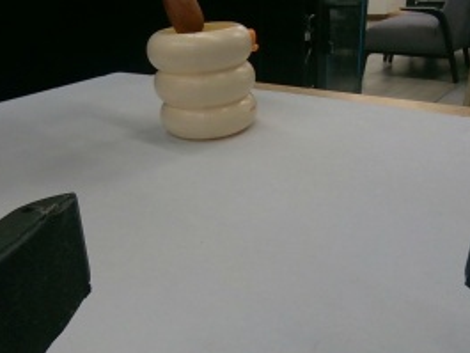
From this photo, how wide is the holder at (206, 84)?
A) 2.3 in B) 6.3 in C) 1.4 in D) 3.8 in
D
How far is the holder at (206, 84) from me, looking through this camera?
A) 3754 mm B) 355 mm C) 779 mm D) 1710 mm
B
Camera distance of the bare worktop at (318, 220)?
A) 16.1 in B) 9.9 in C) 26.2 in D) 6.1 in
B
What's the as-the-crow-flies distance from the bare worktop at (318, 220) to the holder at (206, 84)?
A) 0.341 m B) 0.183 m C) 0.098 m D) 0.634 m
B
